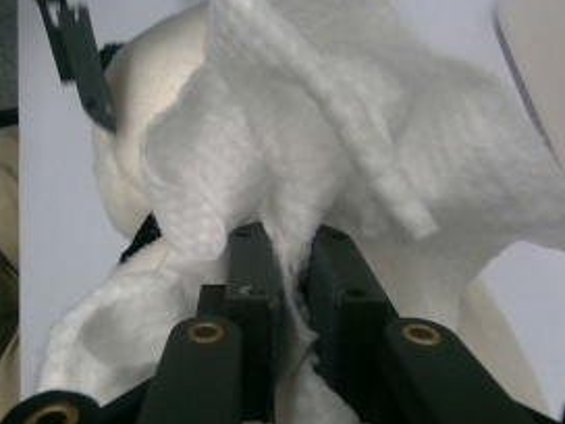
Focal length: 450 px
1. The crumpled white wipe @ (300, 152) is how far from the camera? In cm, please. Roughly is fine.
Roughly 11 centimetres
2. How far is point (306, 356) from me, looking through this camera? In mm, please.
Roughly 89 millimetres
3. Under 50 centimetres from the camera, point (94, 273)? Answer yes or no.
Yes
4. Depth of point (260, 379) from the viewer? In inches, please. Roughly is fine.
Roughly 3 inches
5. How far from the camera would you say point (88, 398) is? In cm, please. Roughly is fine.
Roughly 6 centimetres
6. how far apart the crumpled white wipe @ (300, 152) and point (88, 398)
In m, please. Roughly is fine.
Roughly 0.07 metres
